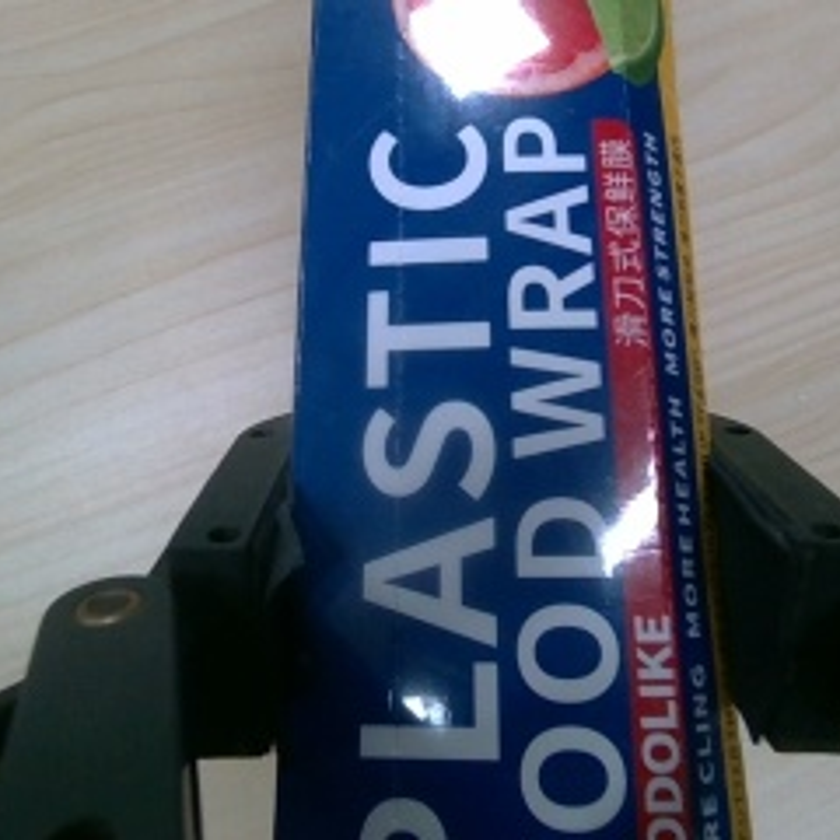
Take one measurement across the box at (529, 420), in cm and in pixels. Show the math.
Actual size ≈ 4.6 cm
Endpoints: (295, 420), (701, 420)
Apparent size = 701 - 295 = 406 px
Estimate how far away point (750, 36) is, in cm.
22.1
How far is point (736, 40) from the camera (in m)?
0.221
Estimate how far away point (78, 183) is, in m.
0.194
